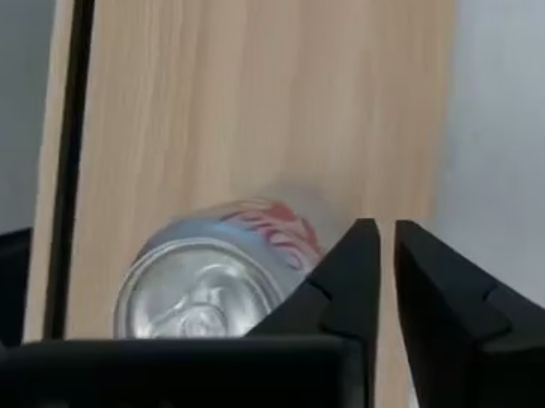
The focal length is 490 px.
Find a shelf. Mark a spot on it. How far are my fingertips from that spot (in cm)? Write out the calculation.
Where the fingertips would meet: at (385, 241), depth ~ 11.0 cm
Shelf: at (261, 60), depth ~ 25.6 cm
Forward = object depth - fingertip depth = 25.6 - 11.0 = 14.6 cm
Right of the fingertips ~ -5.2 cm
Down from the fingertips ~ -6.9 cm
Distance = sqrt(forward**2 + right**2 + down**2) = sqrt(14.6**2 + (-5.2)**2 + (-6.9)**2) = 17.0 cm
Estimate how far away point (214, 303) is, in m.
0.163
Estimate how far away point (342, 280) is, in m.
0.075
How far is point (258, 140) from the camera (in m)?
0.259
